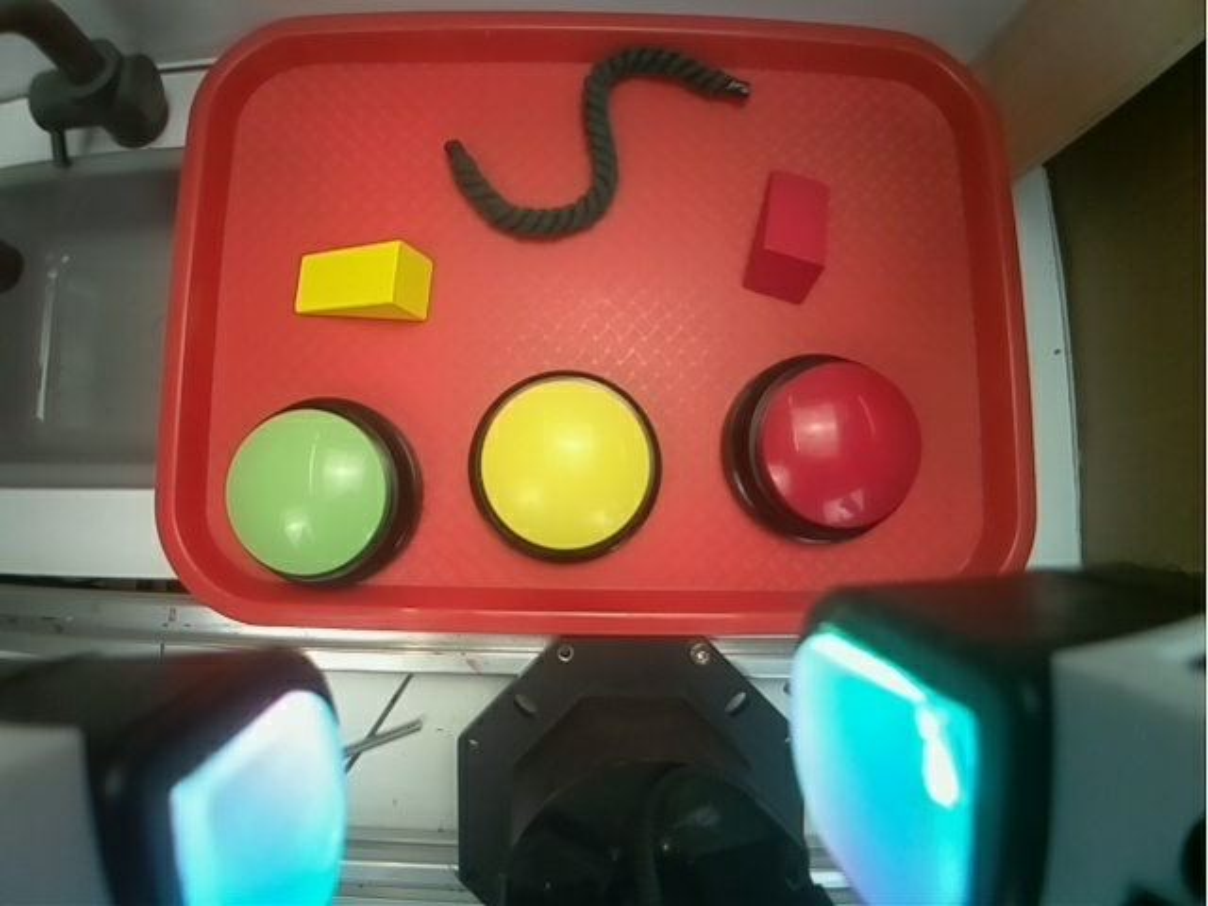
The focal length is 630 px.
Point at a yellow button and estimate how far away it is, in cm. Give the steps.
Location: (565, 465)
Edges: (499, 401), (630, 531)
Size in pixels = sqrt((630 - 499)^2 + (531 - 401)^2) = 185 px
Actual size ≈ 7.9 cm
Distance from the camera = focal length * actual size / size in pixels = 630 * 7.9 / 185 = 26.9 cm
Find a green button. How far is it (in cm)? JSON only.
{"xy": [310, 497], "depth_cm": 25.6}
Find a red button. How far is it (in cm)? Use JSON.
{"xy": [837, 444], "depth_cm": 26.7}
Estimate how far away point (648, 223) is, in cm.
30.5
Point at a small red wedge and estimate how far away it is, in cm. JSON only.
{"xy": [786, 234], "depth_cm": 28.7}
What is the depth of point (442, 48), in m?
0.31
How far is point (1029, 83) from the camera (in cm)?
28.7
